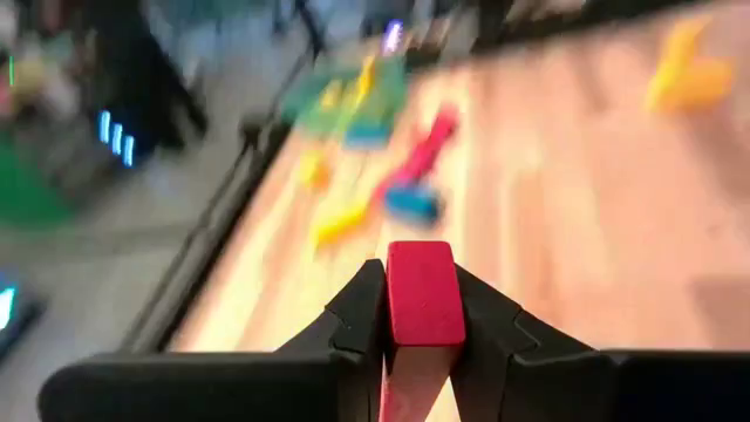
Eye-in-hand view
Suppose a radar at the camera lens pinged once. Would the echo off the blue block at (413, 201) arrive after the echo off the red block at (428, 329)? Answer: Yes
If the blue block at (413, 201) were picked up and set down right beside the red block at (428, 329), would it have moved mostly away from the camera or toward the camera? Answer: Toward the camera
